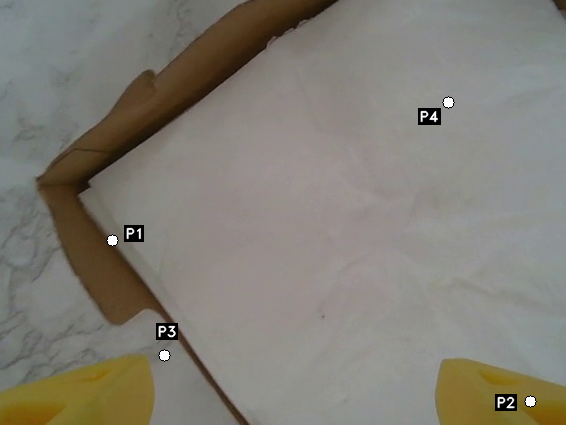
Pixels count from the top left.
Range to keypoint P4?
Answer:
approx. 16.4 cm
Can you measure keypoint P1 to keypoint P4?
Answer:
approx. 15.0 cm
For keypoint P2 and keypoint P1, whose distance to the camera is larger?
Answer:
keypoint P1
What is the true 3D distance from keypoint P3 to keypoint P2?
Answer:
approx. 18.6 cm
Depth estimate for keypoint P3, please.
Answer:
approx. 21.7 cm
